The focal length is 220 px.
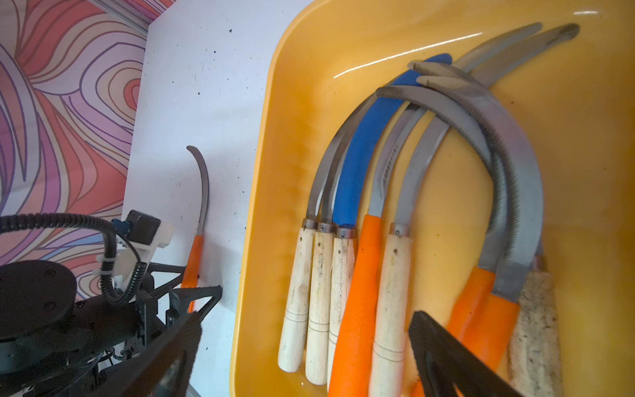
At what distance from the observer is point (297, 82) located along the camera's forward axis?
0.23 metres

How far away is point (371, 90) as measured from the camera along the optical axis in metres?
0.22

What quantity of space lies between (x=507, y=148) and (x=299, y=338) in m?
0.22

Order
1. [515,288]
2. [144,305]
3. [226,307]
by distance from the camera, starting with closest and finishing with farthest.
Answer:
1. [515,288]
2. [144,305]
3. [226,307]

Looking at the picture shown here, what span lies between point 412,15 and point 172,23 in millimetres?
621

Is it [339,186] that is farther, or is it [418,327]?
[339,186]

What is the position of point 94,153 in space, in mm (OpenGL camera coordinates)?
(-561, 112, -582)

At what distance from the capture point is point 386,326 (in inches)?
6.56

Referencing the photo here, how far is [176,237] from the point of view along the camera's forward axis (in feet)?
1.38

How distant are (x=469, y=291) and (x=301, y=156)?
181 mm

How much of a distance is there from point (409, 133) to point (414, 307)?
0.14 metres

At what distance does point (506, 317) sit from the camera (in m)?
0.14

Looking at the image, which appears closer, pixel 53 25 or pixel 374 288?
pixel 374 288

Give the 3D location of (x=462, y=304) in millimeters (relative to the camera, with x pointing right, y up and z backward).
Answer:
(109, -69, -156)

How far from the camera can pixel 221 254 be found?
0.34 metres

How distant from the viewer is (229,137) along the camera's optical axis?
1.177 feet

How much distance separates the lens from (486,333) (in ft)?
0.46
